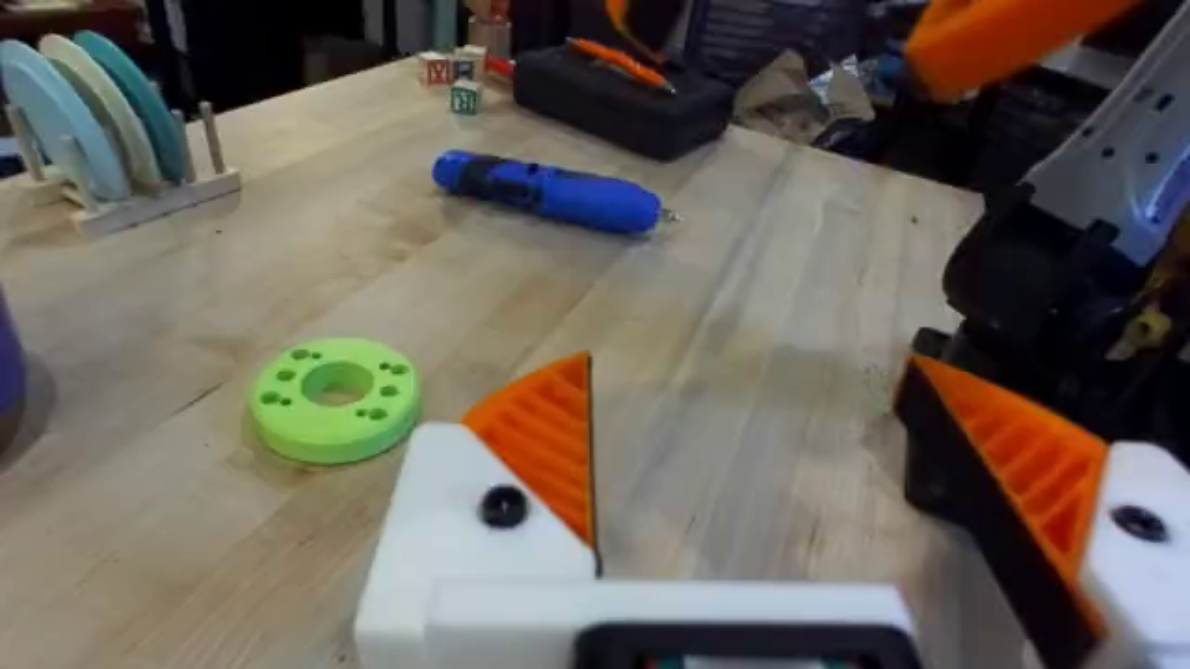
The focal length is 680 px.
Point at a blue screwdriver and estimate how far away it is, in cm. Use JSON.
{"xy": [549, 186], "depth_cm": 59.0}
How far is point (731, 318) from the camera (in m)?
0.527
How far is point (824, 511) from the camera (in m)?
0.381
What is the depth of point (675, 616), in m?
0.114
